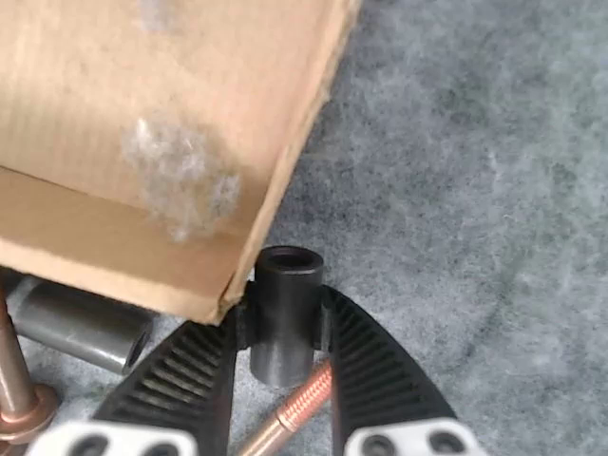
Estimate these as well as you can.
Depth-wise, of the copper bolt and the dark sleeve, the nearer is the dark sleeve.
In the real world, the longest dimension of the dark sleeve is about 1.5 inches.
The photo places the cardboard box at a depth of 4.1 inches.
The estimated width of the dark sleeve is 0.8 inches.
